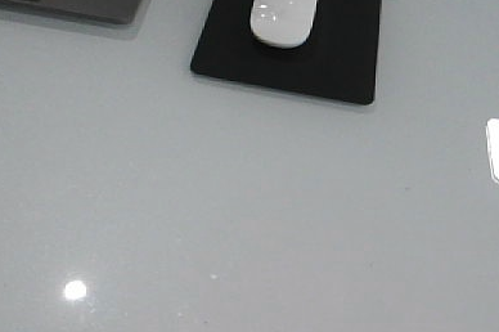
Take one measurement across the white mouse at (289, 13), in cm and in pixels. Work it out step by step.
Actual size ≈ 5.7 cm
Opposite edges: (252, 5), (312, 18)
Size in pixels = sqrt((312 - 252)^2 + (18 - 5)^2) = 61 px
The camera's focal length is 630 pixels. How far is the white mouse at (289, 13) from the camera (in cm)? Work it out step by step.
Depth = focal length * actual size / size in pixels = 630 * 5.7 / 61 = 58.9 cm
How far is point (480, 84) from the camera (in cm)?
58.8
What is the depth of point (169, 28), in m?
0.589
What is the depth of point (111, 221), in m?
0.447
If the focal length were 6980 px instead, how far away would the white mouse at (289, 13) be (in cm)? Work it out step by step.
Depth = focal length * actual size / size in pixels = 6980 * 5.7 / 61 = 652.2 cm
